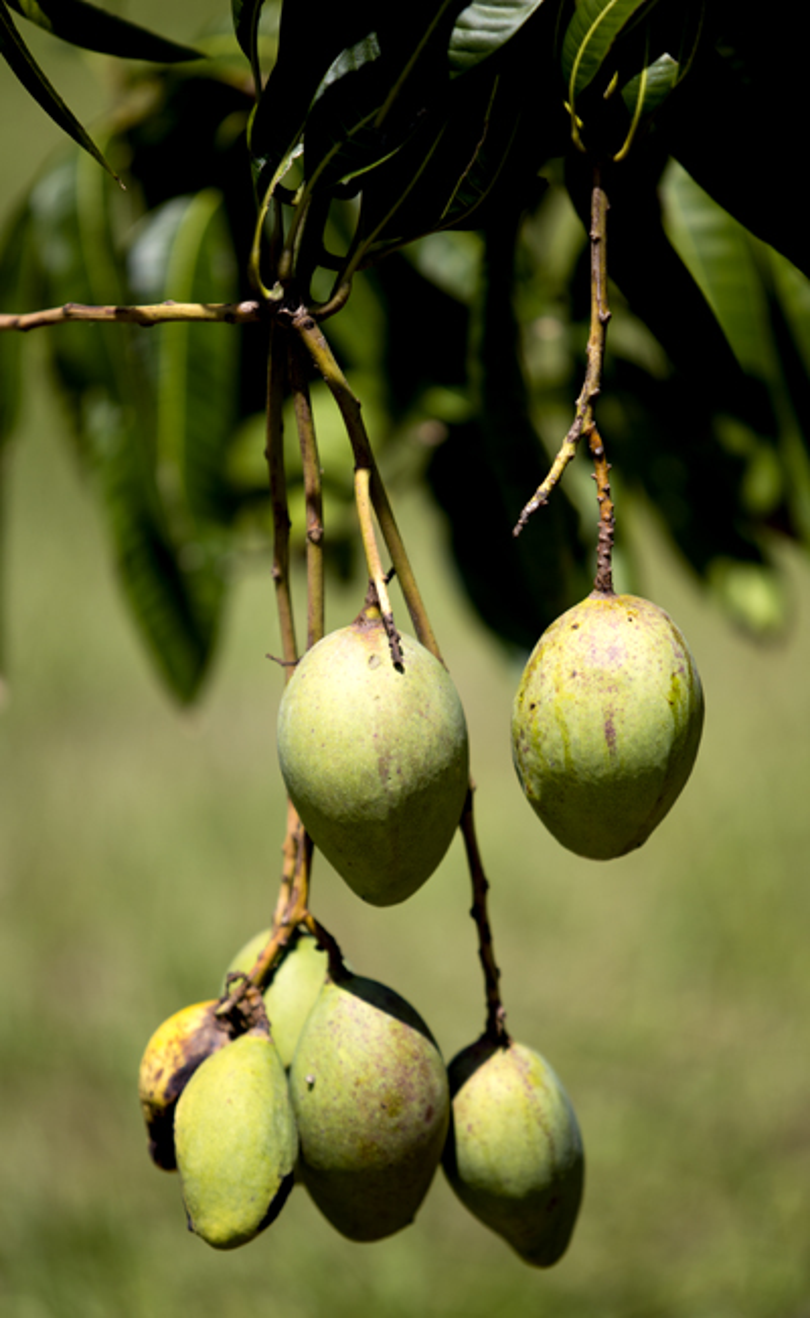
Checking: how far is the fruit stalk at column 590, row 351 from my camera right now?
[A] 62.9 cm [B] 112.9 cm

[A]

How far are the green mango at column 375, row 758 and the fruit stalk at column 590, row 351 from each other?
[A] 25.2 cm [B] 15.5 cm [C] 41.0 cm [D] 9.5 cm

[B]

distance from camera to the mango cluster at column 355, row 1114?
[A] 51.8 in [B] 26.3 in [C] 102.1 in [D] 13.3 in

[B]

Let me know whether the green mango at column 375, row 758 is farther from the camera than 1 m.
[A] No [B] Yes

[A]

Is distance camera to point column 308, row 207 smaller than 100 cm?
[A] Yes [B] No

[A]

